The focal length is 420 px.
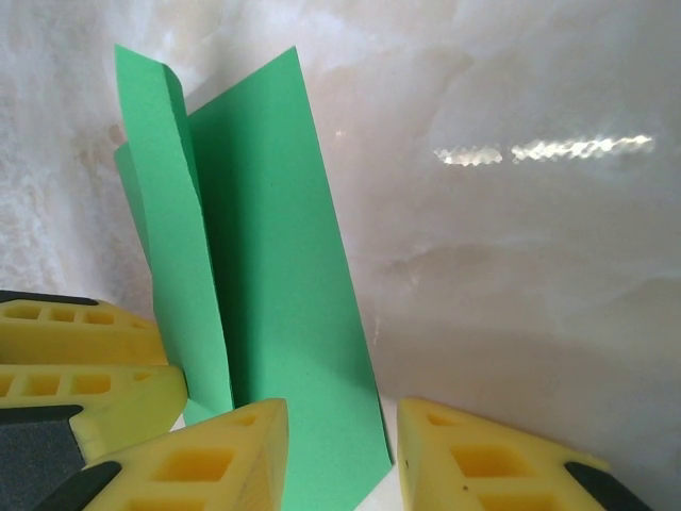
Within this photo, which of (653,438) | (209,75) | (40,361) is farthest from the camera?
(40,361)

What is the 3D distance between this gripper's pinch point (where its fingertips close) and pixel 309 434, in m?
0.026

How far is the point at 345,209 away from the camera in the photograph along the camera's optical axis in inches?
3.39

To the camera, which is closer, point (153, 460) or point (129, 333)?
point (153, 460)

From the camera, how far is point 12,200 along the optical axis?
0.267 metres

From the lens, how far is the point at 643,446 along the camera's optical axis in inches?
2.39

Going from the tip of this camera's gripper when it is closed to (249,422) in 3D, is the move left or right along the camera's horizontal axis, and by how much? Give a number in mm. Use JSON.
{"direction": "left", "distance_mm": 18}

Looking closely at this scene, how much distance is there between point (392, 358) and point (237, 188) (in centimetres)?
5.7

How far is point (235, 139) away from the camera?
103mm

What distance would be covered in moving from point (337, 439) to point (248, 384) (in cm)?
3.6

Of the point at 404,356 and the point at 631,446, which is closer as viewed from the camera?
the point at 631,446

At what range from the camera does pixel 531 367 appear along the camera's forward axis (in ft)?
0.225

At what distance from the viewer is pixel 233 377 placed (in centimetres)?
13.3

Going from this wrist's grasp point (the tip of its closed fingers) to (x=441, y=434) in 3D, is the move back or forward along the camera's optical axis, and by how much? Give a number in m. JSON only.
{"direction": "back", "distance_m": 0.021}

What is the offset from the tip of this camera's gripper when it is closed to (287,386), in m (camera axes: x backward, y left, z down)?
(-0.022, 0.015, 0.000)

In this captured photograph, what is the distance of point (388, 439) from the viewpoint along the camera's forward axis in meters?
0.095

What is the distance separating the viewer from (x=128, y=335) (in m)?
0.144

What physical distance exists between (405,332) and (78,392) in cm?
9.6

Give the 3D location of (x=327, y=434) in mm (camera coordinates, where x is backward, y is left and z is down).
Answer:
(-109, 4, 46)

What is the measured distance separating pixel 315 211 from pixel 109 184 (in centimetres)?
11.1

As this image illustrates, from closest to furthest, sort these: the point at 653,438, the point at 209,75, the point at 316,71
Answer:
1. the point at 653,438
2. the point at 316,71
3. the point at 209,75

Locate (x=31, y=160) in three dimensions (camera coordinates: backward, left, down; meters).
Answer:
(-0.218, 0.163, -0.053)

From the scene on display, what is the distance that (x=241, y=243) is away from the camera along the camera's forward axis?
11.2cm

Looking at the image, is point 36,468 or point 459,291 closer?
point 459,291

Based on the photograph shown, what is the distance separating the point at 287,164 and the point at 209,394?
0.079 meters

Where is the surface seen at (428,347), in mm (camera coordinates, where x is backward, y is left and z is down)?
(-81, -17, 17)
